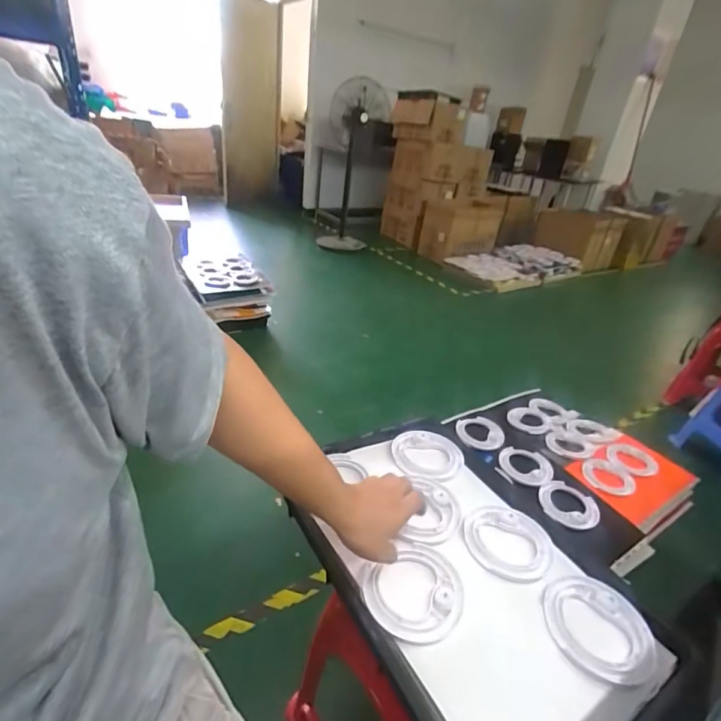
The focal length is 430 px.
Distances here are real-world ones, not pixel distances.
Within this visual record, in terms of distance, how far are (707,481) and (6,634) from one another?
2187 mm

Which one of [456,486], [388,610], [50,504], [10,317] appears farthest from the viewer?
[456,486]

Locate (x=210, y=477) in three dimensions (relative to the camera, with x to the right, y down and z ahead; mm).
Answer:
(-483, 379, 1391)

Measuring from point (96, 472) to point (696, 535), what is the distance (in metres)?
2.142

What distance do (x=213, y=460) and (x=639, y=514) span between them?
1230 mm

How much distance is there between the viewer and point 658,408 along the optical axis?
2.121 metres

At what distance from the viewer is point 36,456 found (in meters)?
0.169

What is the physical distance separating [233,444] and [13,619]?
9.39 inches

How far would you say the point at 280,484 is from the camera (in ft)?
1.492

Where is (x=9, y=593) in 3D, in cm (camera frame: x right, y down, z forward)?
(-14.9, 9.9, 18.2)

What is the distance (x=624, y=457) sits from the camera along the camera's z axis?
1.285 meters

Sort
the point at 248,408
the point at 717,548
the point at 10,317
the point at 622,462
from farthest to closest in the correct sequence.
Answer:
the point at 717,548
the point at 622,462
the point at 248,408
the point at 10,317

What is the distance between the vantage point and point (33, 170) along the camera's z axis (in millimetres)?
131

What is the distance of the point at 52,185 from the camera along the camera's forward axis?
137mm

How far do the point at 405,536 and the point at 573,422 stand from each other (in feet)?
3.433

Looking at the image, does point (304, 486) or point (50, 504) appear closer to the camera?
point (50, 504)

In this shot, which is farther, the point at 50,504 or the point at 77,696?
the point at 77,696

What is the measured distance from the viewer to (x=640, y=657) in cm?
53.0

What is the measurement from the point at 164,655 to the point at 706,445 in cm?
207.9

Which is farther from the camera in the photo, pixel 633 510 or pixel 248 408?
pixel 633 510

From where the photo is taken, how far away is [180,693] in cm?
37.6

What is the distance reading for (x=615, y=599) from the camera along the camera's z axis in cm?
59.0

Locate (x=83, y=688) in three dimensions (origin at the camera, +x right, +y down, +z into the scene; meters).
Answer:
(-0.177, 0.209, 0.275)
